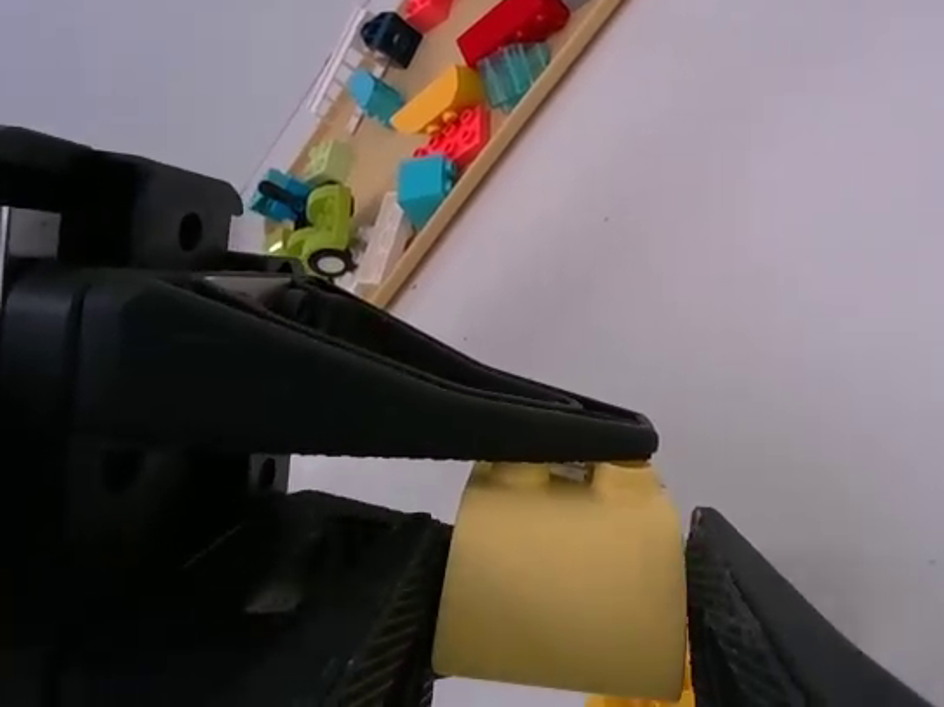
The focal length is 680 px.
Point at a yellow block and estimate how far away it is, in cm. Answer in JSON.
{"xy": [454, 91], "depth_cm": 42.0}
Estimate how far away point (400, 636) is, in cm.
7.2
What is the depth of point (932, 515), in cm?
19.0
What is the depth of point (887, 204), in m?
0.233
